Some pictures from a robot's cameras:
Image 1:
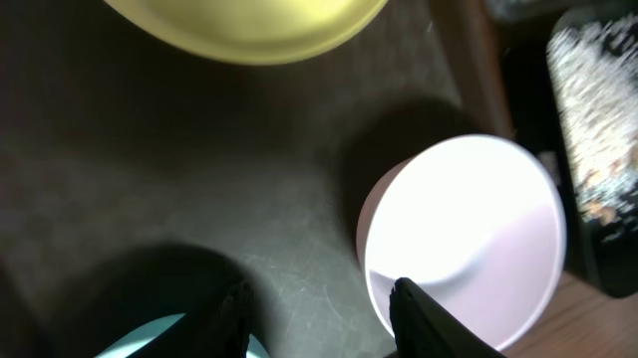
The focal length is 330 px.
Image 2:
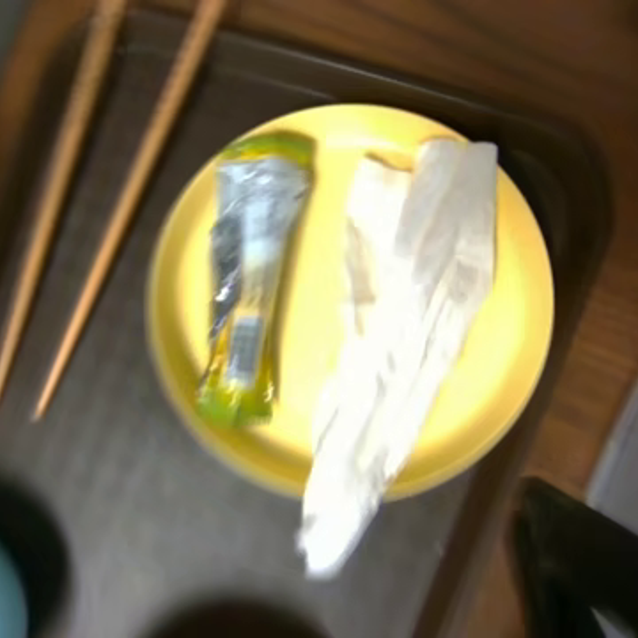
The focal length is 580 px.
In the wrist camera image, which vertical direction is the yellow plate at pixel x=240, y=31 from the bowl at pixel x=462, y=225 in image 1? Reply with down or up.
Up.
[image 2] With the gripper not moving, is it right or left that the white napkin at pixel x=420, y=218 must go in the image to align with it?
Left.
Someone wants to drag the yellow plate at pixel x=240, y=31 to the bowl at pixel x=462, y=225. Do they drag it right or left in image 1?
Right.
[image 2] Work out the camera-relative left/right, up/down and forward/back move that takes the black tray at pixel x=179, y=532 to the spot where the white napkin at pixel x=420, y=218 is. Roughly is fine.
11 centimeters to the right / 16 centimeters up / 3 centimeters back.
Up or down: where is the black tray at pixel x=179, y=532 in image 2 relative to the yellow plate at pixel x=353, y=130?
Down.
